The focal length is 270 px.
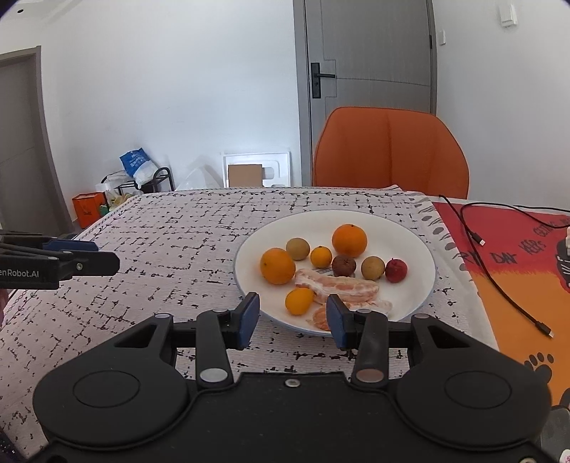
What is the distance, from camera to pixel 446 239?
0.320 m

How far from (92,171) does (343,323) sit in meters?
2.749

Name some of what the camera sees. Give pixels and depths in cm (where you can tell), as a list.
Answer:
- white plate [399, 242]: 29.6 cm
- black cable [499, 285]
- red lychee [396, 270]: 25.9 cm
- orange chair [390, 150]: 74.1 cm
- red-orange mat [517, 271]: 27.1 cm

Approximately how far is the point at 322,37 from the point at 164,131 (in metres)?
1.295

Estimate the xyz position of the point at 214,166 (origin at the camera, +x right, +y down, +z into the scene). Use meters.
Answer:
(-0.558, -0.491, 1.822)

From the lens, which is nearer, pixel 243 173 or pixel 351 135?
pixel 351 135

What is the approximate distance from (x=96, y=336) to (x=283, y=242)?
251 mm

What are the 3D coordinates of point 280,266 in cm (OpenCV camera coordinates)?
(-1.2, 3.1, 26.1)

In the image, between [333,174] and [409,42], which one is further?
[409,42]

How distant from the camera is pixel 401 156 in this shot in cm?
73.6

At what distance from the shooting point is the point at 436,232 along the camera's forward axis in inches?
13.58

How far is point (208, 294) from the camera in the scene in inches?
10.88

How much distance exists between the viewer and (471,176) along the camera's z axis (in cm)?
106.5

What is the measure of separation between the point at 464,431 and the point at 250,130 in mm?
1818

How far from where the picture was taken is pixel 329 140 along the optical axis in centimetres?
68.9

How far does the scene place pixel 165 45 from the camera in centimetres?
137.7

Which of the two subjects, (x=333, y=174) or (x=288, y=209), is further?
(x=333, y=174)

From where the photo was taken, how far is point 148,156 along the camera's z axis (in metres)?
1.822
